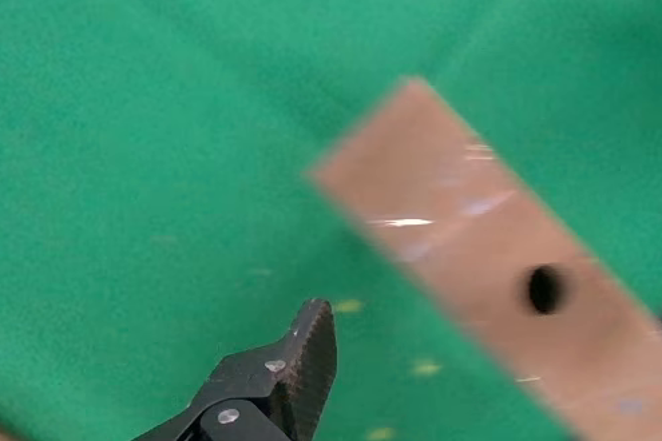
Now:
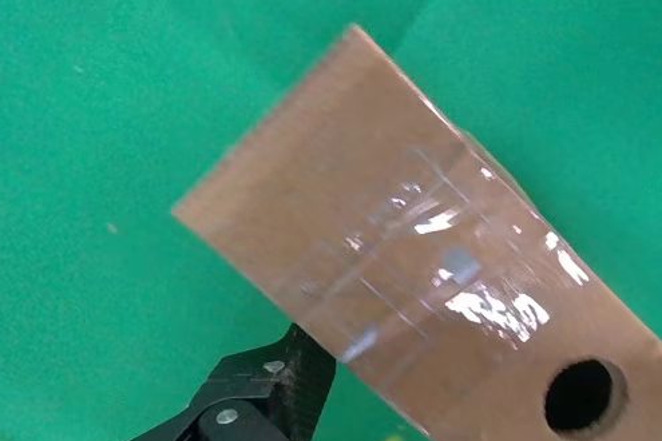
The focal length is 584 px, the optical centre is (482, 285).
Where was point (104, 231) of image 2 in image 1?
[151, 244]
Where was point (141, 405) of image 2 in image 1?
[162, 394]
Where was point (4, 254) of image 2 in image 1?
[67, 258]
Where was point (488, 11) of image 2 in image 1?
[469, 93]
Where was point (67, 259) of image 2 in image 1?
[117, 266]
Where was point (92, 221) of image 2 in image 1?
[143, 235]
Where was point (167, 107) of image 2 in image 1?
[215, 150]
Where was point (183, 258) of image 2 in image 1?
[213, 270]
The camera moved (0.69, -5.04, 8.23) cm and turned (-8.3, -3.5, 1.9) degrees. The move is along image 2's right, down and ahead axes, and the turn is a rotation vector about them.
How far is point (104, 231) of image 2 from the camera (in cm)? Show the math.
Same point in image 1: (151, 244)
Lens distortion: small
With the camera's turn undone = (151, 244) rotated by (8.3, 3.5, -1.9) degrees = (188, 171)
Shift in x = 188 - 104 = 84 px
Pixels from centre = 188 - 482 = -294 px
Depth = (focal length * move right - pixels from centre * move ahead) / shift = (584 * 0.69 - (-294) * 8.23) / 84 = (402.96 - (-2419.62)) / 84 = 2822.58 / 84 = 33.6 cm
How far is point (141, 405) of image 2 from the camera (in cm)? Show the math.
Same point in image 1: (162, 394)
Lens distortion: small
With the camera's turn undone = (162, 394) rotated by (8.3, 3.5, -1.9) degrees = (214, 316)
Shift in y = 316 - 405 = -89 px
Pixels from centre = 316 - 285 = 31 px
Depth = (focal length * move down - pixels from centre * move ahead) / shift = (584 * (-5.04) - 31 * 8.23) / (-89) = (-2943.36 - 255.13) / (-89) = -3198.49 / (-89) = 35.9 cm
